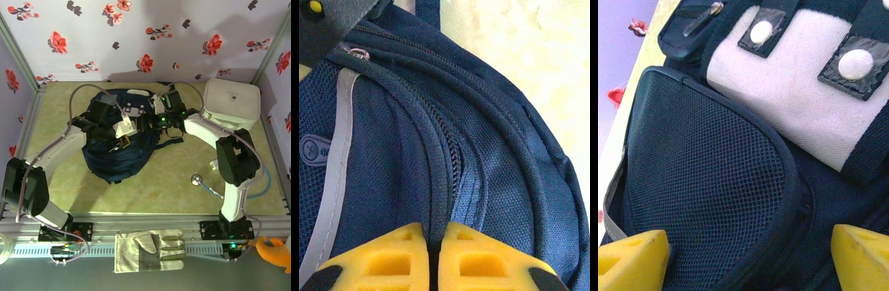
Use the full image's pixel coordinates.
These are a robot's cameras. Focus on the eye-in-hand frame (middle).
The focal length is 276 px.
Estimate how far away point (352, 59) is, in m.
0.113
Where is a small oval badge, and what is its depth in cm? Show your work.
Position in the image: (319, 151)
Endpoints: (310, 165), (316, 135)
Apparent size = sqrt((316 - 310)^2 + (165 - 135)^2) = 31 px
Actual size ≈ 1.3 cm
Depth = focal length * actual size / apparent size = 276 * 1.3 / 31 = 11.6 cm
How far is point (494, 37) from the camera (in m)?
0.262
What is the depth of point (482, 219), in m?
0.103
